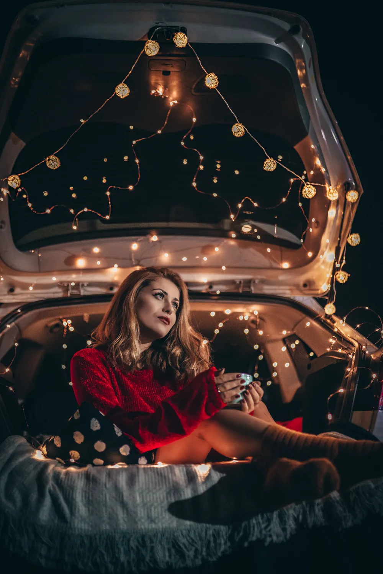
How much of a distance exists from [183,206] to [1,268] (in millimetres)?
910

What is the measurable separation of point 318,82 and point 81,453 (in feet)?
5.16

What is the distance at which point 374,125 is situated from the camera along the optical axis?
2.87 m

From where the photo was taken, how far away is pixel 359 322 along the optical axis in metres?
3.44

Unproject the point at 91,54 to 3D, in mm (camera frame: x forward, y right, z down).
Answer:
(1594, -358, -834)

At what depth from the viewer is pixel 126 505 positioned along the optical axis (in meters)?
1.01

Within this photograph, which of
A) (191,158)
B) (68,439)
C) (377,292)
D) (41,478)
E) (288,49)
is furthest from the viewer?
(377,292)

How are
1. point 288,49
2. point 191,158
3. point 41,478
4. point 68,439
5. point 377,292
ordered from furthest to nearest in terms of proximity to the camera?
point 377,292 → point 191,158 → point 288,49 → point 68,439 → point 41,478

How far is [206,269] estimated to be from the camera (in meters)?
2.18

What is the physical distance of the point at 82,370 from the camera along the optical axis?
1.54 meters

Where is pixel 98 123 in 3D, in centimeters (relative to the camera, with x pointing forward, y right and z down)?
(192, -40, -71)

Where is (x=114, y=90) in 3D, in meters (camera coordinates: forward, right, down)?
(1.77, -0.31, -0.78)

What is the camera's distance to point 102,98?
1801 millimetres

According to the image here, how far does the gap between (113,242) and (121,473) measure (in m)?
1.32

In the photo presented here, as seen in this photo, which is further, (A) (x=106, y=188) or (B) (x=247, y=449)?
(A) (x=106, y=188)

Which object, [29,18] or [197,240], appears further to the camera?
[197,240]

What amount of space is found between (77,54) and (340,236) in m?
1.36

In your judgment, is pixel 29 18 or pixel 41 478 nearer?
pixel 41 478

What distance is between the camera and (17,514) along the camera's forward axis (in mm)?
1003

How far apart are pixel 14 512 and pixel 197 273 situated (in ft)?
4.48

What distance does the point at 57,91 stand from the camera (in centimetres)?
173

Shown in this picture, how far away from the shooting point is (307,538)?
3.22ft

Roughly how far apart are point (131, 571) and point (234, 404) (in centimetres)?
56
